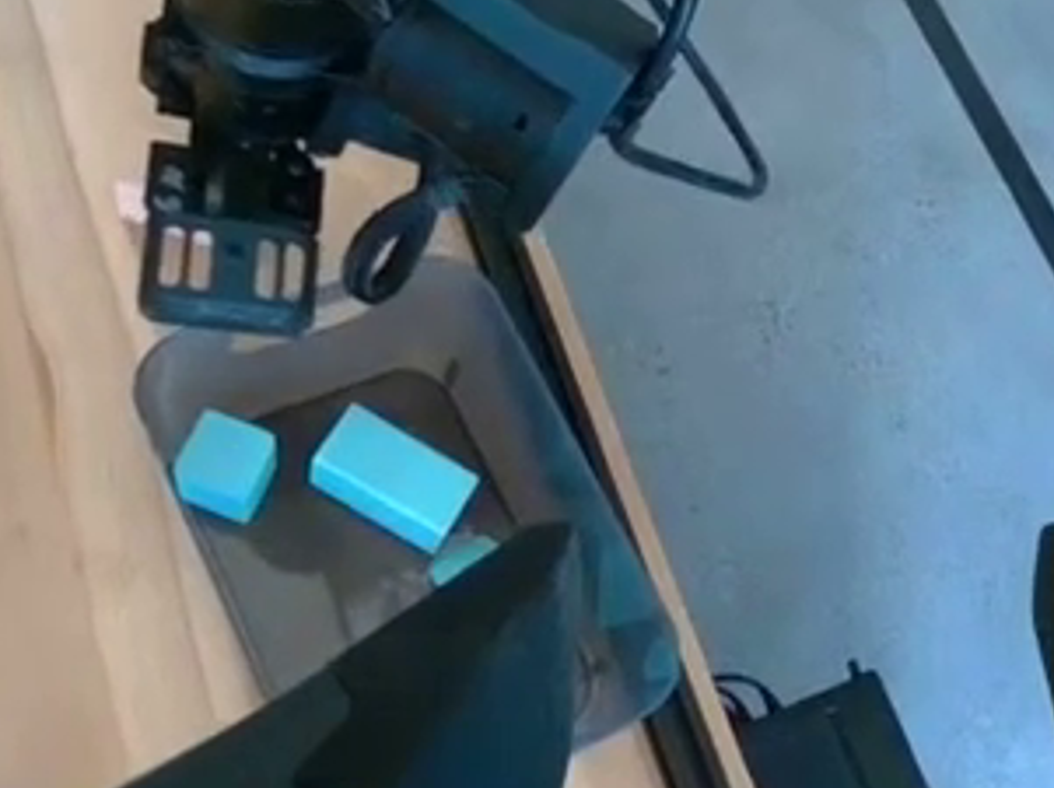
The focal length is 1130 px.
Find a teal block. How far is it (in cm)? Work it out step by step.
Position in the image: (232, 453)
Endpoints: (207, 511), (242, 423)
Apparent span = √((242 − 207)² + (511 − 423)²) = 95 px
Real span ≈ 3.7 cm
Depth = focal length × real span ÷ apparent span = 1130 × 3.7 ÷ 95 = 44.0 cm
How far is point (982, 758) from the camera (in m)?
1.436
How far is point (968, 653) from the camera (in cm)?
149.2
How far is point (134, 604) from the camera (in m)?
0.440
